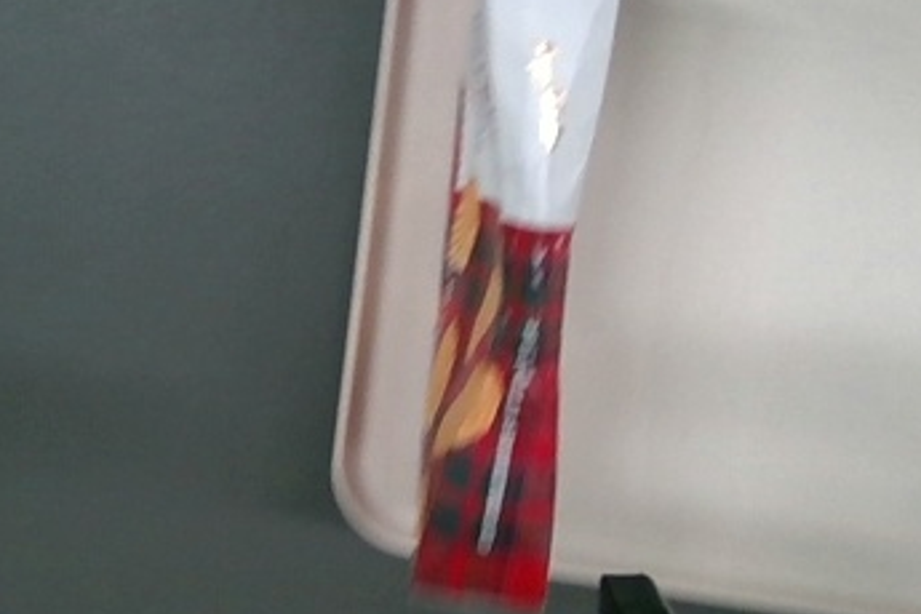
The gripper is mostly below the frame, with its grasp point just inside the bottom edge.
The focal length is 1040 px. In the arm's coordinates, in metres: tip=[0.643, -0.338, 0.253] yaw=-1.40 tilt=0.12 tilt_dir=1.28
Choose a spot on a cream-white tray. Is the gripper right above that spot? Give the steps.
Cream-white tray: at (892, 270)
Where the gripper would land: (399, 320)
Error right in the picture ≈ 0.184 m
Error up in the picture ≈ 0.019 m
Picture right, in the arm's axes = (cos(yaw), sin(yaw)) = (cos(-1.40), sin(-1.40)) = (0.170, -0.985)
Picture up, in the arm's axes = (-sin(yaw), cos(yaw)) = (0.985, 0.170)
Move = error right × picture right + error up × picture up = 0.184 × (0.170, -0.985) + 0.019 × (0.985, 0.170) = (0.050, -0.178) m
Goal = tip + move = (0.643, -0.338) + (0.050, -0.178) = (0.693, -0.516) m
Length of the move = √(0.050² + (-0.178)²) = 0.185 m
Lined up (within 0.02 m)? 0.185 ≥ 0.02, so no
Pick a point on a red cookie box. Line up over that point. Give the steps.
Red cookie box: at (519, 327)
Where the gripper would land: (399, 320)
Error right in the picture ≈ 0.042 m
Error up in the picture ≈ 0.016 m
Picture right, in the arm's axes = (cos(yaw), sin(yaw)) = (cos(-1.40), sin(-1.40)) = (0.170, -0.985)
Picture up, in the arm's axes = (-sin(yaw), cos(yaw)) = (0.985, 0.170)
Move = error right × picture right + error up × picture up = 0.042 × (0.170, -0.985) + 0.016 × (0.985, 0.170) = (0.023, -0.039) m
Goal = tip + move = (0.643, -0.338) + (0.023, -0.039) = (0.666, -0.377) m
Length of the move = √(0.023² + (-0.039)²) = 0.045 m
Lined up already (within 0.02 m)? 0.045 ≥ 0.02, so no
